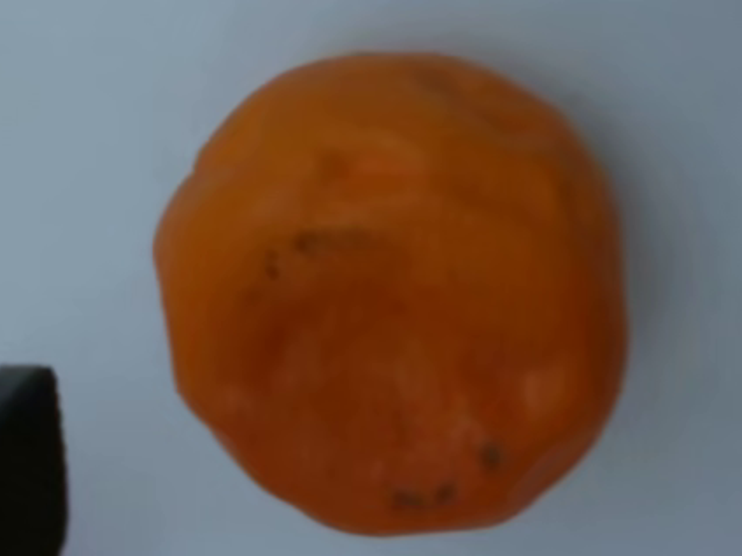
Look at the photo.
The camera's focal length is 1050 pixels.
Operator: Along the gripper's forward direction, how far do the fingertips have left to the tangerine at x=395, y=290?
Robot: 3 centimeters
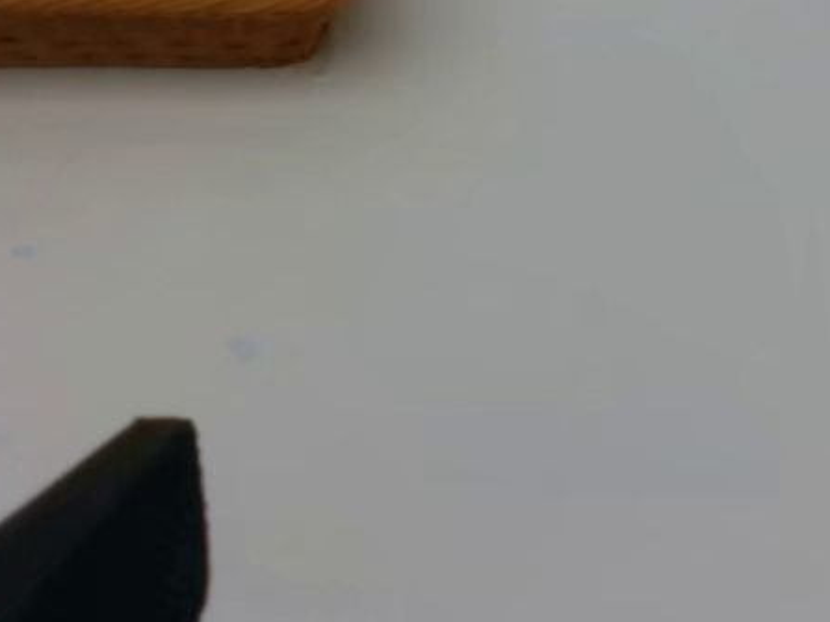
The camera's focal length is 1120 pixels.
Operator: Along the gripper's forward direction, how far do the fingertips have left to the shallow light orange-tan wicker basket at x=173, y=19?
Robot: 37 centimeters
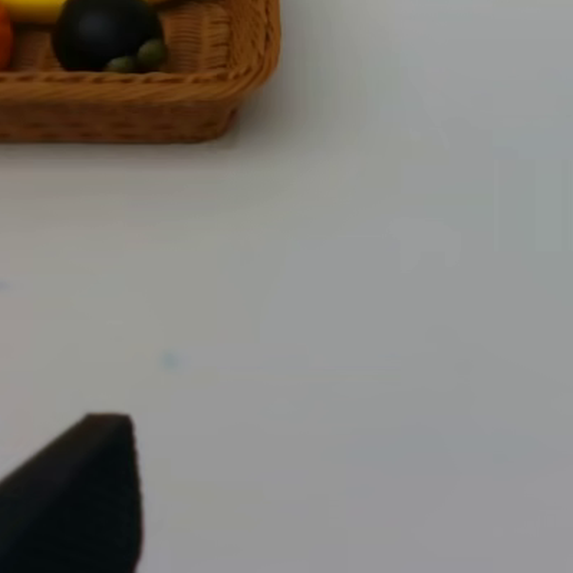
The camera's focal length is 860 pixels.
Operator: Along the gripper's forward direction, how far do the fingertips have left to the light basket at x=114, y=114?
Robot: 38 centimeters
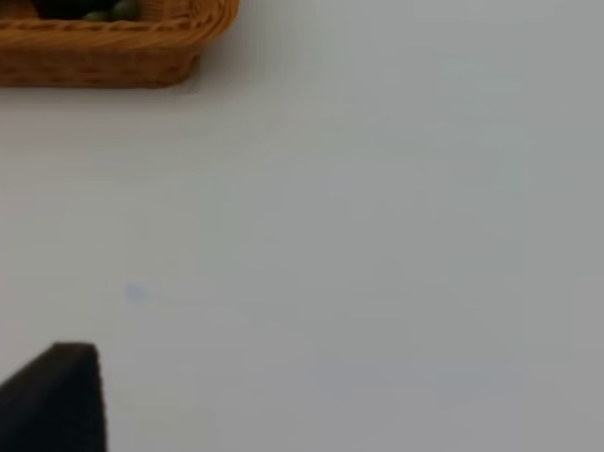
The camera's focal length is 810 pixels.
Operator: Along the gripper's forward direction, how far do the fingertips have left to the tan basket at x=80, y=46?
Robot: 36 centimeters
